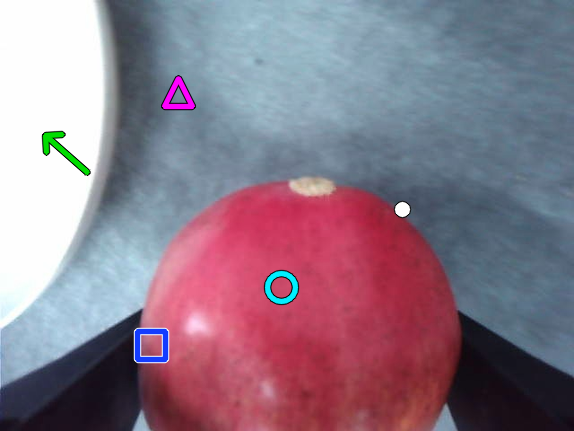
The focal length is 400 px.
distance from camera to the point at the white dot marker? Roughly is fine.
Roughly 13 cm.
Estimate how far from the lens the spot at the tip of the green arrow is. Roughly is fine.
Looks like 15 cm.
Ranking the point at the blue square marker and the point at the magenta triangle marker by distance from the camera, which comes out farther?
My answer is the point at the magenta triangle marker.
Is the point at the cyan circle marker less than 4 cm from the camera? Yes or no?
No.
